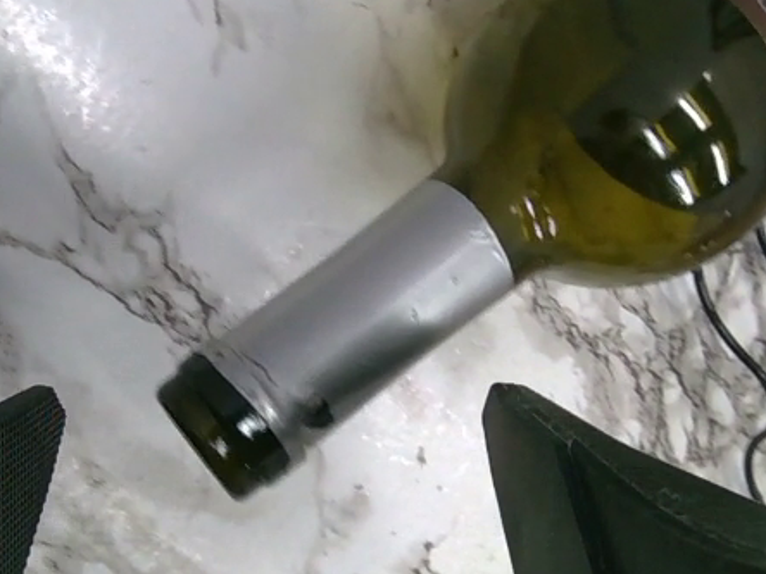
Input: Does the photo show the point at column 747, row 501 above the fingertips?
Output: no
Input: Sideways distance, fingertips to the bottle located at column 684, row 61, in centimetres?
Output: right: 7.7 centimetres
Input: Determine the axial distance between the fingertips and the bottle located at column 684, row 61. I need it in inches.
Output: ~1.6 inches
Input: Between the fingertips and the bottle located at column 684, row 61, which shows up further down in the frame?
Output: the fingertips
